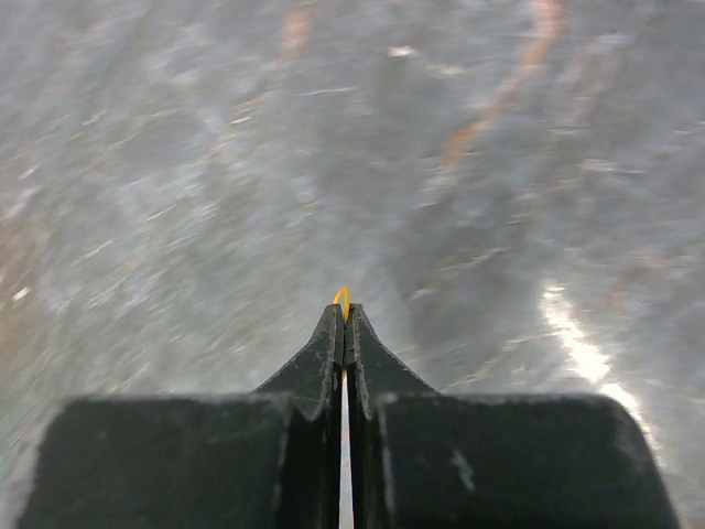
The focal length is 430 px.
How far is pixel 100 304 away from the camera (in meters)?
0.25

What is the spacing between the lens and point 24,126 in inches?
10.57

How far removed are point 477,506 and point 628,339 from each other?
6.50 inches

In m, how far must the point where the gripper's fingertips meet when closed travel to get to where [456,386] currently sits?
0.07

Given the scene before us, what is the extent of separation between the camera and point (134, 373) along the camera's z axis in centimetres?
23.7

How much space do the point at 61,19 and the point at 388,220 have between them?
0.24 meters

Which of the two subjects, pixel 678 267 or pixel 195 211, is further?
pixel 195 211

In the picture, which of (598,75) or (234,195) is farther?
(234,195)

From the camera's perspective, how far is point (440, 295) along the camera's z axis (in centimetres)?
18.5

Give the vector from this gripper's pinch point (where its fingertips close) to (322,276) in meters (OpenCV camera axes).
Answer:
(-0.011, -0.013, 0.053)

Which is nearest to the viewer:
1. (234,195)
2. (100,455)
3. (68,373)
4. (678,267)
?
(100,455)

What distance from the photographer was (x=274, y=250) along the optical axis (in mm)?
211

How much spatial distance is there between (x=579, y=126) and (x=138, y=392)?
252 millimetres

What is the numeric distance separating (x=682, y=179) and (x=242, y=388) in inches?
8.20

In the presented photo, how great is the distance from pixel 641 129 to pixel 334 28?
0.457 feet

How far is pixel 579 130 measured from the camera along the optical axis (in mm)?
169

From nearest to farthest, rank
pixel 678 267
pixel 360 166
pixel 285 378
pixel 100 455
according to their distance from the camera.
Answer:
pixel 100 455, pixel 285 378, pixel 678 267, pixel 360 166

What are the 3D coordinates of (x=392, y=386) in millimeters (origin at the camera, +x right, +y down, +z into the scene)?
(8, 23, 83)

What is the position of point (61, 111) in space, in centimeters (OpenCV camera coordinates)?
(-17.6, -9.3, 25.9)

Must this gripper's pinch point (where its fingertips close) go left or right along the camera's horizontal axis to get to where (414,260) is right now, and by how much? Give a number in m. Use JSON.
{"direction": "right", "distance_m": 0.030}

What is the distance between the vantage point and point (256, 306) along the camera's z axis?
0.21m

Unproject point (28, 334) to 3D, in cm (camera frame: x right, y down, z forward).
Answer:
(-20.0, 4.3, 26.4)

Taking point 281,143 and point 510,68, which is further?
point 281,143

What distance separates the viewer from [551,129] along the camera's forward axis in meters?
0.17

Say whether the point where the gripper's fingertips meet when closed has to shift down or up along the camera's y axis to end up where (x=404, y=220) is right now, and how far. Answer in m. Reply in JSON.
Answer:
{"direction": "up", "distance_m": 0.038}

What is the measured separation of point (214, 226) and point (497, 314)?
0.473 feet

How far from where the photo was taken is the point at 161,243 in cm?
23.3
